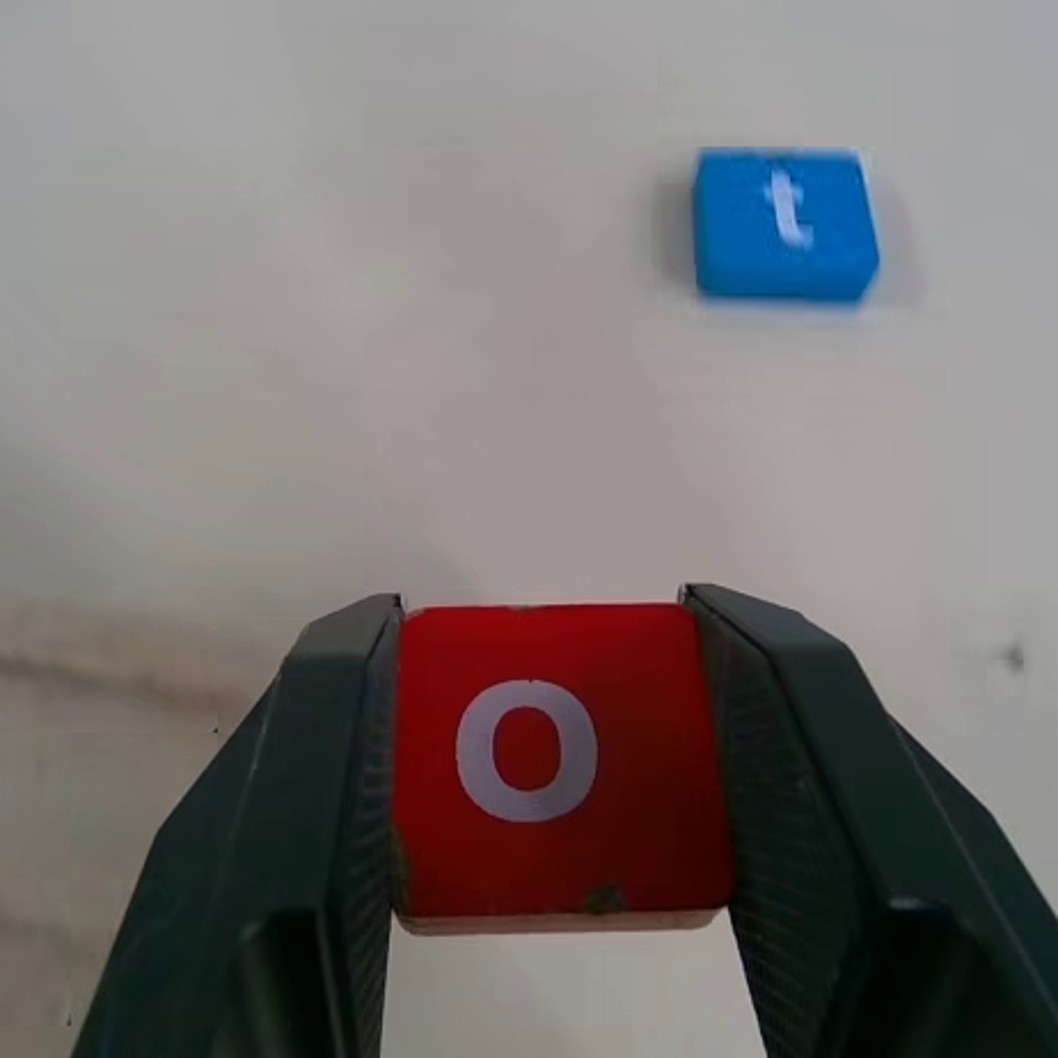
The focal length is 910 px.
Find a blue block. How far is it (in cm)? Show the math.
Position in the image: (782, 218)
Endpoints: (694, 222), (872, 227)
Size in pixels = √((872 − 694)² + (227 − 222)²) = 178 px
Actual size ≈ 3.3 cm
Depth = focal length × actual size ÷ size in pixels = 910 × 3.3 ÷ 178 = 16.9 cm
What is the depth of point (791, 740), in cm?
7.0
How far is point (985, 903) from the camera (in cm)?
5.9
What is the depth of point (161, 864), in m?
0.063
